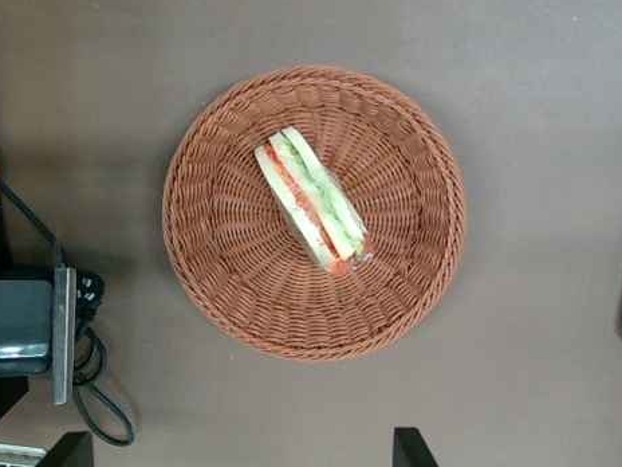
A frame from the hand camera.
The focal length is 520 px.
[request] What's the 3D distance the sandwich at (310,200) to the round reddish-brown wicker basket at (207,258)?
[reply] around 15 cm
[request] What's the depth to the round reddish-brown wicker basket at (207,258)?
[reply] around 55 cm
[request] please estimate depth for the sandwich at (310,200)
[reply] around 46 cm
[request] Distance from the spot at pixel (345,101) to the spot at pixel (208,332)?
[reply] around 30 cm
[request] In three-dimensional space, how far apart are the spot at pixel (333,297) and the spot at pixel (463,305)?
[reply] around 15 cm
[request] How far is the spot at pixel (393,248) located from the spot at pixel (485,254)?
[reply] around 10 cm
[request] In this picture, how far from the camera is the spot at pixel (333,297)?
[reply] around 57 cm
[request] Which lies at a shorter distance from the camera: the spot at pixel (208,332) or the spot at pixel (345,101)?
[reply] the spot at pixel (345,101)
